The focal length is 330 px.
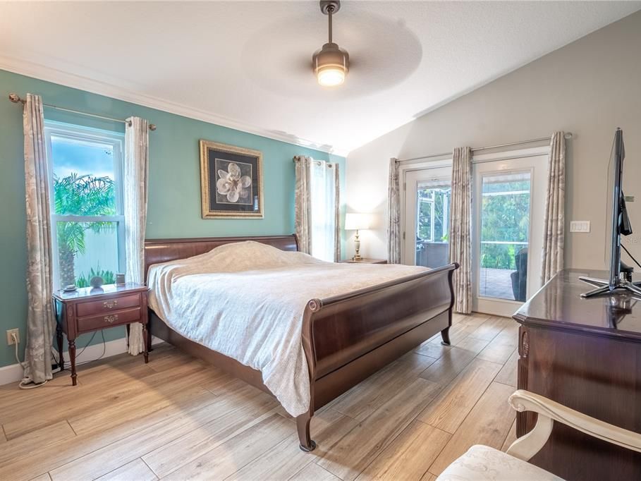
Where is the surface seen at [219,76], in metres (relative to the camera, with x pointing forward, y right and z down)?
(3.04, -0.96, -1.55)

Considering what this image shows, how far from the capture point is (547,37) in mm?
3531

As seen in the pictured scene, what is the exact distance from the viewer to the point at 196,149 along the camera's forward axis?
3.61 m

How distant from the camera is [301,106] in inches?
152

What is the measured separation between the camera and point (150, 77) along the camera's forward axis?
2865 millimetres

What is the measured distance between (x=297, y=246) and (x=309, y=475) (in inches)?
128

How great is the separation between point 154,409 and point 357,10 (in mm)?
3188

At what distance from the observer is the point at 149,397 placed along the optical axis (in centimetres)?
229

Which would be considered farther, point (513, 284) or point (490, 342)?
point (513, 284)

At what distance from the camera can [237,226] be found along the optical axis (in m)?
4.05

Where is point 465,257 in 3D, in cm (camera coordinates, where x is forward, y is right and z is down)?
(446, 191, 22)

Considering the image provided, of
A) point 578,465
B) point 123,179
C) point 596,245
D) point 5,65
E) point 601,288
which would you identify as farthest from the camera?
point 596,245

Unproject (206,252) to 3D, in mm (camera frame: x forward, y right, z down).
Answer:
(3565, -1272, 128)

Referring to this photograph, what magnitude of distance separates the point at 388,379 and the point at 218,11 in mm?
3012

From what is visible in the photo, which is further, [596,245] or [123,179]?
[596,245]

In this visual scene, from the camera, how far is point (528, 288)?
168 inches

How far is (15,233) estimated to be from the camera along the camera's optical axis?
96.5 inches

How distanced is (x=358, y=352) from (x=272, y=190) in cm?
289

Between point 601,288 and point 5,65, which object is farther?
point 5,65

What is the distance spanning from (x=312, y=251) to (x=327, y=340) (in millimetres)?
3067

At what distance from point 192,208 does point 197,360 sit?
162 centimetres

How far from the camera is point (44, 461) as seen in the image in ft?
5.38

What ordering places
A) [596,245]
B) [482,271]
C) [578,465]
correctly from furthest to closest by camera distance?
[482,271]
[596,245]
[578,465]
